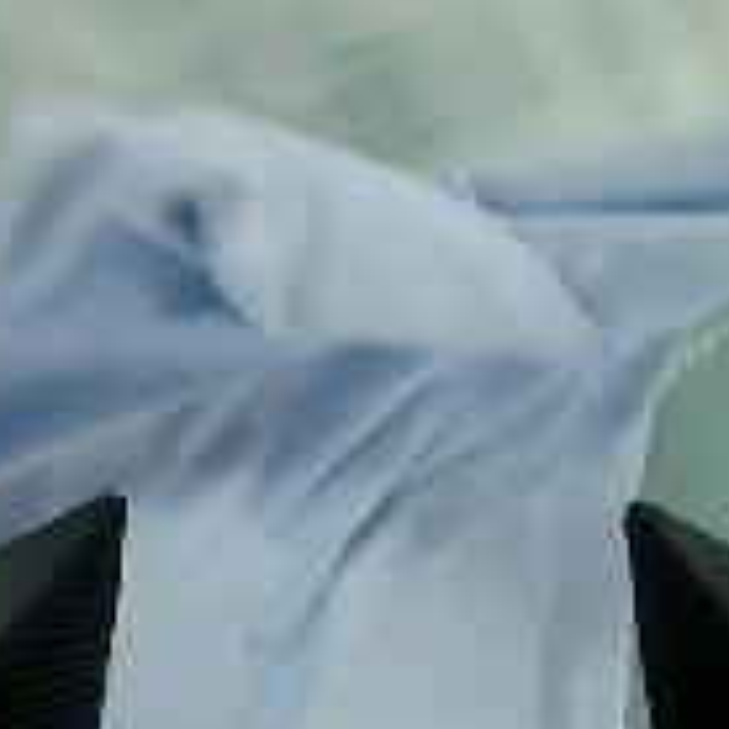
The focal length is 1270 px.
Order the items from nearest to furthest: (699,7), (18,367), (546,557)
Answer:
(18,367)
(546,557)
(699,7)

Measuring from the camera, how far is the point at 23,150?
38.5 cm

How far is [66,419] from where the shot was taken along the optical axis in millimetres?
377

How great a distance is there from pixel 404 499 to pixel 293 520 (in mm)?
49

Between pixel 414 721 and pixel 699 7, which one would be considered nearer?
pixel 414 721

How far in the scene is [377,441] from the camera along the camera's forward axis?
449mm

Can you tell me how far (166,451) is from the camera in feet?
1.30

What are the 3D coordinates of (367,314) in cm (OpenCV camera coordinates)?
(0.1, -1.8, 45.3)

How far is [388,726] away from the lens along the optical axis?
0.43 metres

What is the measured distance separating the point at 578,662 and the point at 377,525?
0.11 m

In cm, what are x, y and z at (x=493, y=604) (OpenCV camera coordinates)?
(4.8, 8.9, 46.8)

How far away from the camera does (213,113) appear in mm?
433

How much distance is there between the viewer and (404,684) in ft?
1.43

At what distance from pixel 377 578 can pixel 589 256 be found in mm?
182

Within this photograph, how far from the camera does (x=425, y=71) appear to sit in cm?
50.2

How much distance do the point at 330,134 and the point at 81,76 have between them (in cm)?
9.8

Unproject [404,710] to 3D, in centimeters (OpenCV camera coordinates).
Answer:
(1.4, 11.8, 43.3)

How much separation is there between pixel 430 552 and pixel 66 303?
0.16 meters

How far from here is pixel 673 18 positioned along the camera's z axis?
617 millimetres

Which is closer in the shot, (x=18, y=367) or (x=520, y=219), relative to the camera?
(x=18, y=367)

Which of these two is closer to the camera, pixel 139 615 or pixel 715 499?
pixel 139 615

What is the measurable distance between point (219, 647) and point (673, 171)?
12.89 inches

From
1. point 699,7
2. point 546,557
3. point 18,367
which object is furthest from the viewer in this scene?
point 699,7
